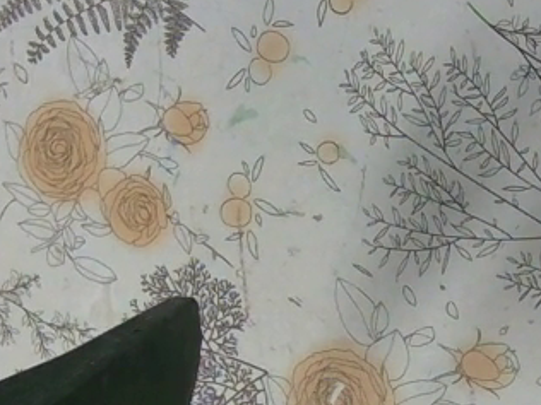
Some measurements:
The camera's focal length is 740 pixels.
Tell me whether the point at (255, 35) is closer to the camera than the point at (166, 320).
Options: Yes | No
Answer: No
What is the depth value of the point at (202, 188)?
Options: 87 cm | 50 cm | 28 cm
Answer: 28 cm
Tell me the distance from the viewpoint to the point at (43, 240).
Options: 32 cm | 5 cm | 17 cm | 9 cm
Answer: 32 cm
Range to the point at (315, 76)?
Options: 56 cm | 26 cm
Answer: 26 cm
